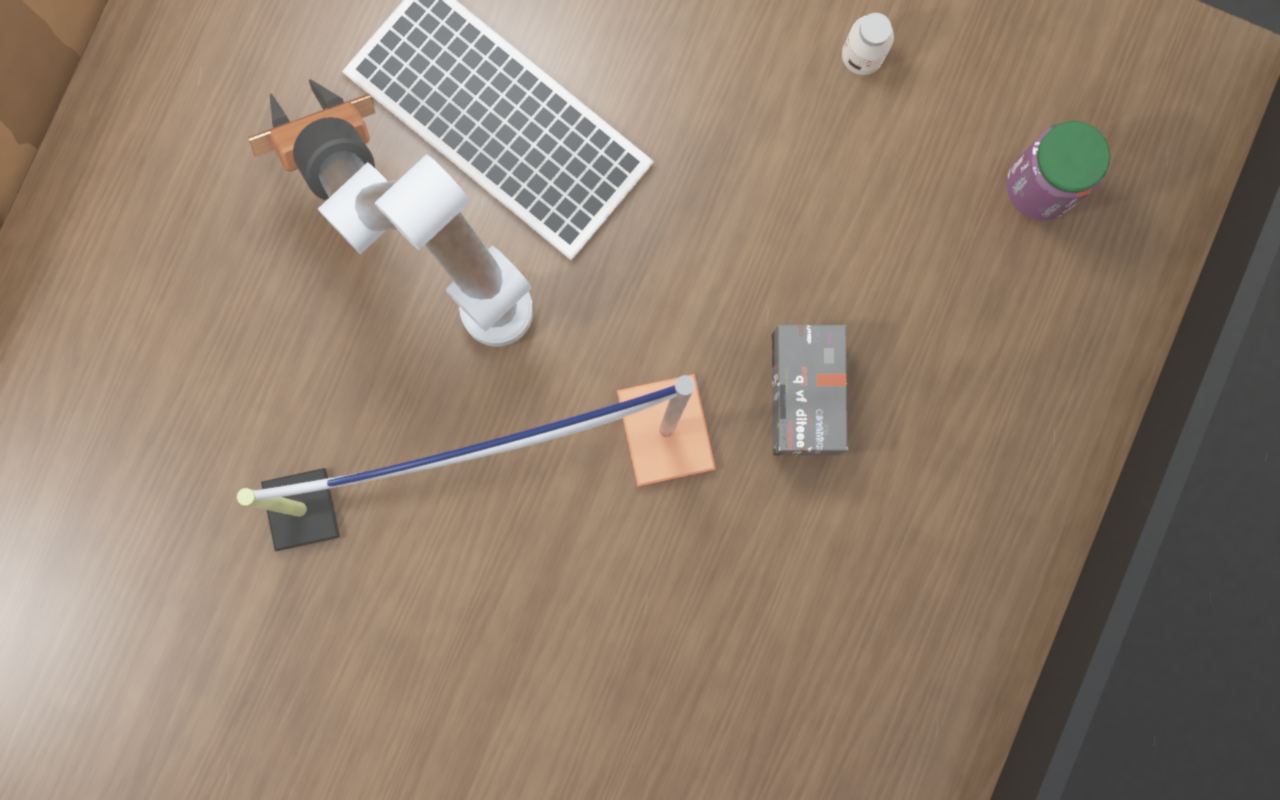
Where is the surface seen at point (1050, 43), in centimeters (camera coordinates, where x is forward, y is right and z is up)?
(194.5, 42.2, 36.6)

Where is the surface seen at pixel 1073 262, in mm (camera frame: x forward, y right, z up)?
(1924, 441, 140)

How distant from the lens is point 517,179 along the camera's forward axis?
6.255 ft

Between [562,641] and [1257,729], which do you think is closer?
[562,641]

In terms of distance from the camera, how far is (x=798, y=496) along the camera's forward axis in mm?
1896

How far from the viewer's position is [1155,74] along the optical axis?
194.4cm

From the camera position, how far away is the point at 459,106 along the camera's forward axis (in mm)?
1911

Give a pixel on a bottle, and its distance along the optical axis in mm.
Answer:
(868, 44), 1857 mm

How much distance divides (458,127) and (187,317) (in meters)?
0.33

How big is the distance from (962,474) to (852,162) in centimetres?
33.6

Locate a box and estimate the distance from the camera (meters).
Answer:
(809, 390), 1.834 meters

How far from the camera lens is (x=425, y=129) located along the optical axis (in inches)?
75.18

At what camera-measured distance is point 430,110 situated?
1.91 m

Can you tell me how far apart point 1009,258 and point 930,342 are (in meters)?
0.12

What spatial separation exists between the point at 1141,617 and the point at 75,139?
1620mm

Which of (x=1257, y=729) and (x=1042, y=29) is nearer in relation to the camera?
(x=1042, y=29)

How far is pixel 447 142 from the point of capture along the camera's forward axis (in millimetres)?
1906

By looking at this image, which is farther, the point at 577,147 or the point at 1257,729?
the point at 1257,729

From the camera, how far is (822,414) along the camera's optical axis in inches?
72.14
